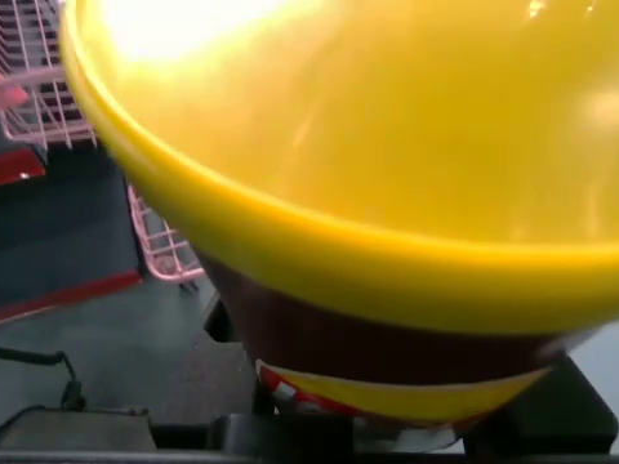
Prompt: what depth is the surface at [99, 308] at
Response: about 1.036 m

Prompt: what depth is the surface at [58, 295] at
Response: about 0.938 m

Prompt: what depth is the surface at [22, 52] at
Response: about 0.506 m

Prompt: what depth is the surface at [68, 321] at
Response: about 1.022 m

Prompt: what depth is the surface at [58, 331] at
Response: about 1.014 m

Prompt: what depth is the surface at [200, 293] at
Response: about 1.066 m

